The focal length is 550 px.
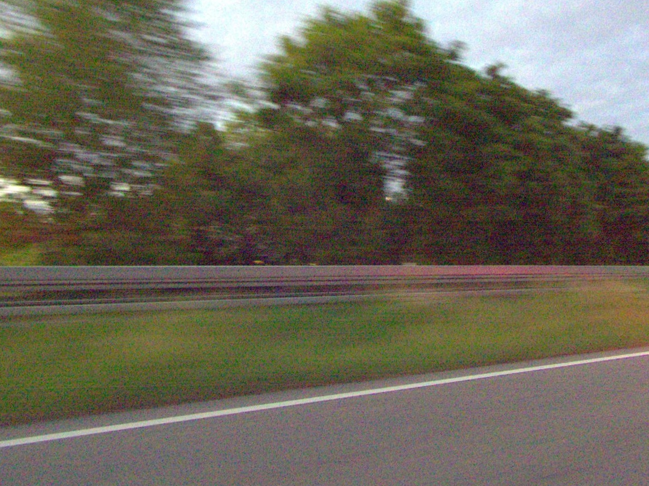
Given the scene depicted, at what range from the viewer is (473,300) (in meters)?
10.7

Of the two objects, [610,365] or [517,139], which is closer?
[610,365]

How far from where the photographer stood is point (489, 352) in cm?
742

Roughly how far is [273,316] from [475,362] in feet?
9.09

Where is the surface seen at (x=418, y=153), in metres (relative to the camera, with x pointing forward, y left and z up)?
(26.14, -4.38, 4.03)

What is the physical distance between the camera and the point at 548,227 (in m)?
38.0

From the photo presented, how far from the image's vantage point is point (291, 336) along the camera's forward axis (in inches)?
294

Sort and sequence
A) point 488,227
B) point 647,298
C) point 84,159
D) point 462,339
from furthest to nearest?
point 488,227
point 84,159
point 647,298
point 462,339

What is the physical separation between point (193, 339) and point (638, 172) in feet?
114

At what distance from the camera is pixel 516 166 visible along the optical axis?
89.5 feet

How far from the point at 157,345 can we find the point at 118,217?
20.0 m

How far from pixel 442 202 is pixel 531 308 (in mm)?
18932

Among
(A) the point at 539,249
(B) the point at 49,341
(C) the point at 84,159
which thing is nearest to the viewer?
(B) the point at 49,341

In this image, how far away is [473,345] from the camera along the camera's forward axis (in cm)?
761

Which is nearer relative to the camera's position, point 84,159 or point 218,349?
point 218,349

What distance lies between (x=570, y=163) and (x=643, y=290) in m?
17.7

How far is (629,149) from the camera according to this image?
1313 inches

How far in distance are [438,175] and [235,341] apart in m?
18.3

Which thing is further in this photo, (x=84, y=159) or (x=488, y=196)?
(x=488, y=196)

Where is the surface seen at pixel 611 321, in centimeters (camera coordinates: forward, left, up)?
(967, -495, -131)

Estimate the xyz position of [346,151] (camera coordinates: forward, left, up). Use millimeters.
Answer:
(25514, -992, 4065)

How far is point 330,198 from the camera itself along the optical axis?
31.9m

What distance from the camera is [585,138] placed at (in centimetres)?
3334
